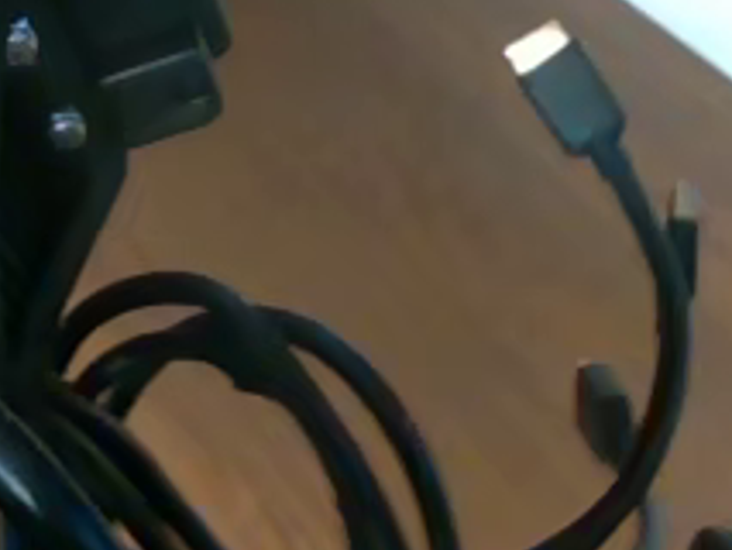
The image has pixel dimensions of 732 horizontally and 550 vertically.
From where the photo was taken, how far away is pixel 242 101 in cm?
70.8

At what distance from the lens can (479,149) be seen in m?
0.697

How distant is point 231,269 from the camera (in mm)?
632

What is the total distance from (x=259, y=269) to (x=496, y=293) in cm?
13.3

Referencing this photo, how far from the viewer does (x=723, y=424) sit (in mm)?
598

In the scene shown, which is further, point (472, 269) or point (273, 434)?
point (472, 269)

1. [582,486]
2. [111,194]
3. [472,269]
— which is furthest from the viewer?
[472,269]

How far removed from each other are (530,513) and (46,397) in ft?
1.405

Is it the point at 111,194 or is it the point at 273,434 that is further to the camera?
the point at 273,434

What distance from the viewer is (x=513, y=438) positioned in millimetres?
585

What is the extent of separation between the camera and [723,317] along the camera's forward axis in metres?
0.637

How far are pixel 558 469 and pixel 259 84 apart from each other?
30.8 cm

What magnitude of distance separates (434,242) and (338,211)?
0.059 m

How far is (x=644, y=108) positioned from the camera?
2.378 feet

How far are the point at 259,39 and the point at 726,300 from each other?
33.6 cm

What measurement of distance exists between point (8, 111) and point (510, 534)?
430mm

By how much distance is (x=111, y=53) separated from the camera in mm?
196

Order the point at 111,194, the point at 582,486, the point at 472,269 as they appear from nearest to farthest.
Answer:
the point at 111,194, the point at 582,486, the point at 472,269

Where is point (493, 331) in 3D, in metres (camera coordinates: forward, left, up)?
(0.622, -0.067, -0.030)

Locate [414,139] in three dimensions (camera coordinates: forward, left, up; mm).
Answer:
(700, -28, 85)

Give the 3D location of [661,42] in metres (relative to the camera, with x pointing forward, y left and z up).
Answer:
(0.762, -0.196, 0.157)

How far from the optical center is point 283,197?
665 mm
